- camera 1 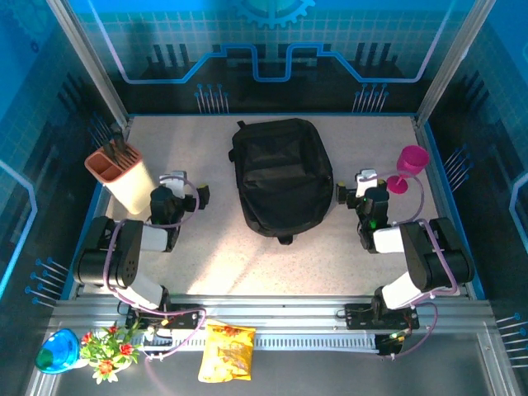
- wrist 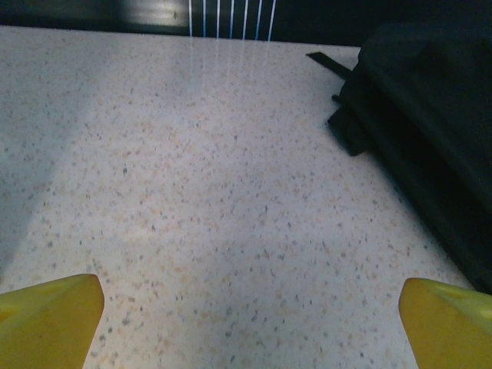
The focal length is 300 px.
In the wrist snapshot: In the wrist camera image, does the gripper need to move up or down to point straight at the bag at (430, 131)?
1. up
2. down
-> 1
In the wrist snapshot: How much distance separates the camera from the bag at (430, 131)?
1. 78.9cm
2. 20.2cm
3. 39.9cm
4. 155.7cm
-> 2
